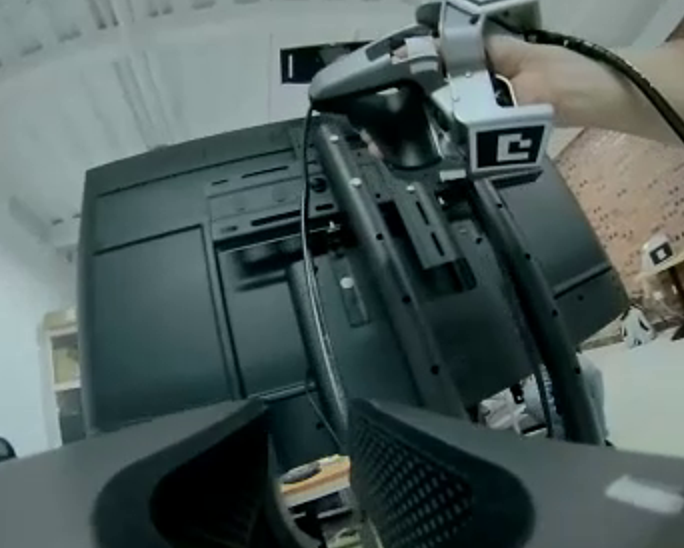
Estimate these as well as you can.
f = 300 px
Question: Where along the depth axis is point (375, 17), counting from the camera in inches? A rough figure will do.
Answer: I'd estimate 54 inches.

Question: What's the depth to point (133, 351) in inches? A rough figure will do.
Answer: It's about 17 inches away.

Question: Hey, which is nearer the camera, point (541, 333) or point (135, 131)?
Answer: Point (541, 333).

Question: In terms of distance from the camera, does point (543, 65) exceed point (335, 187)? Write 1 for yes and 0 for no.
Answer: 0

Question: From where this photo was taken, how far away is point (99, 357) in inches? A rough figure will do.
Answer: Roughly 16 inches from the viewpoint.

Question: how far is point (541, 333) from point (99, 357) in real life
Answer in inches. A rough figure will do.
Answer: About 27 inches apart.

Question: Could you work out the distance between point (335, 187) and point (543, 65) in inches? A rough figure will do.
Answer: It comes to 13 inches.

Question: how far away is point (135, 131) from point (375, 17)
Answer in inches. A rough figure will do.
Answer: Just about 67 inches.

